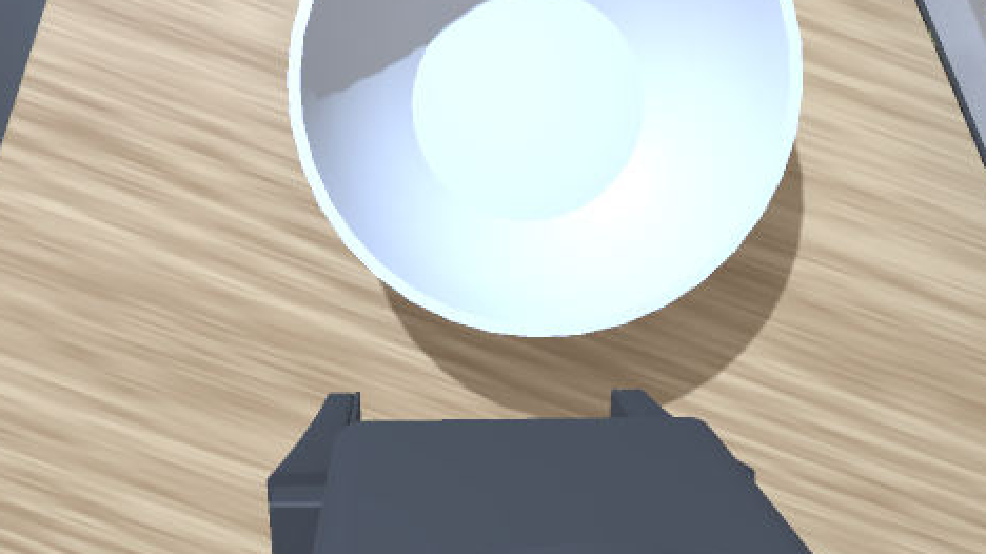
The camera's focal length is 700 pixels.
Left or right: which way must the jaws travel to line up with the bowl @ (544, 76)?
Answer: The bowl @ (544, 76)? right.
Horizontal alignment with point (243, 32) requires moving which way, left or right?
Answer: I'd say left.
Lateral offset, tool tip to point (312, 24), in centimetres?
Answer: Maybe 4 centimetres left.
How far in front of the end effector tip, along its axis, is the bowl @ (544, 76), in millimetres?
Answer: 46 millimetres along the approach axis.
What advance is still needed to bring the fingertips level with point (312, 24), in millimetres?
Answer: Roughly 24 millimetres ahead of the tips.
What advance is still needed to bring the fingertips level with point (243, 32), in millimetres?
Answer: Around 57 millimetres forward.
